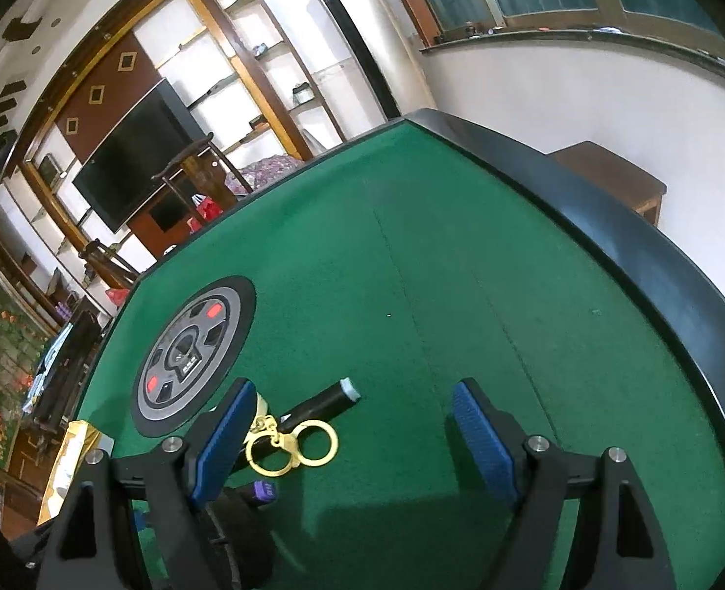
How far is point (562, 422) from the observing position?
0.110 meters

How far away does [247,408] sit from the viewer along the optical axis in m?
0.100

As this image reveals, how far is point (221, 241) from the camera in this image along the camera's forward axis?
1.670 ft

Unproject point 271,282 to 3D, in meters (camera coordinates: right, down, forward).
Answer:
(-0.098, -0.014, 0.315)

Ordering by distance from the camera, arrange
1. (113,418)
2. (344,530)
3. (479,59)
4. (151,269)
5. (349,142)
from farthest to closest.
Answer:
(479,59) → (151,269) → (349,142) → (113,418) → (344,530)

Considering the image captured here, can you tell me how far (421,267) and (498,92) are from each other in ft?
4.594

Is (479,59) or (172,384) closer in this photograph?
(172,384)

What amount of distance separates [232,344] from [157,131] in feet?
7.286

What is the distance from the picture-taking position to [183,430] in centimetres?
21.4

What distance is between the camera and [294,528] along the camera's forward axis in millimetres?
126

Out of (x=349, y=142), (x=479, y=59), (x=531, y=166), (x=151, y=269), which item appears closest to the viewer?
(x=531, y=166)

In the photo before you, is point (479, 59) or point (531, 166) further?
point (479, 59)

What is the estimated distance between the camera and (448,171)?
12.39 inches

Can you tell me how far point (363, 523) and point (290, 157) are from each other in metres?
2.161

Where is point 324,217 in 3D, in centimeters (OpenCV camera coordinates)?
(-4.7, -9.8, 36.8)

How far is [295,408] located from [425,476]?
0.280 ft

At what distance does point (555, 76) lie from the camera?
0.681 meters

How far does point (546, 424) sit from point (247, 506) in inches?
6.47

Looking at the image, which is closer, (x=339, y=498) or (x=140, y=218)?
(x=339, y=498)

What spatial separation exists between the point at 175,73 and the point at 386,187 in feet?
7.462

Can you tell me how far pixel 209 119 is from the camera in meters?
1.719

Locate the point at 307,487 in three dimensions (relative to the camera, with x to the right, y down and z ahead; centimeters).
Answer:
(-3.1, 10.8, 14.3)

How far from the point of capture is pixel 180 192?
50.24 inches
